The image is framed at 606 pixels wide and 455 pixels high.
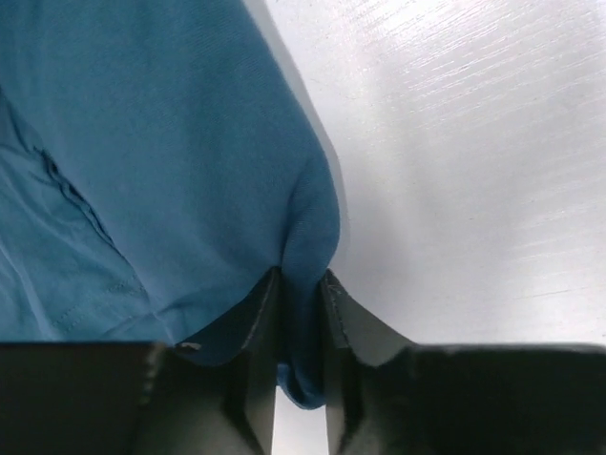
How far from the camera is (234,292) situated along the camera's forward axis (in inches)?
5.82

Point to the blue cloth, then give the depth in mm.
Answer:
(169, 141), 130 mm

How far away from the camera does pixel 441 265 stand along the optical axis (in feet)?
0.426

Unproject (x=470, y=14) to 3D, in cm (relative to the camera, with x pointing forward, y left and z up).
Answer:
(9.8, -4.3, 5.6)

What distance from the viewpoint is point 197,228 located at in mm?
139

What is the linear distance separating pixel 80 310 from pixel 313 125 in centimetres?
14.2

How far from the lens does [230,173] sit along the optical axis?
12.9 centimetres

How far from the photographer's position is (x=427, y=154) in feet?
0.380

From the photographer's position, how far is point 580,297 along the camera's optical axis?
0.391ft

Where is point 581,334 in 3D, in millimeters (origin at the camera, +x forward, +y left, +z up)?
(124, -94, -36)

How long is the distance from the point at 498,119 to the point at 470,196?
2.4 centimetres

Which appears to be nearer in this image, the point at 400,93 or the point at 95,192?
the point at 400,93

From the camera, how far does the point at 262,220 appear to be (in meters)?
0.132

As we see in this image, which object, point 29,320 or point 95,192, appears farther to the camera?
point 29,320

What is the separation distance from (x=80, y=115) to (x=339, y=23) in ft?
0.312

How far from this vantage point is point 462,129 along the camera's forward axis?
0.110 metres

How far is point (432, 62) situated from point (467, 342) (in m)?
0.099

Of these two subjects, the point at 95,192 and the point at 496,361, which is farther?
the point at 95,192
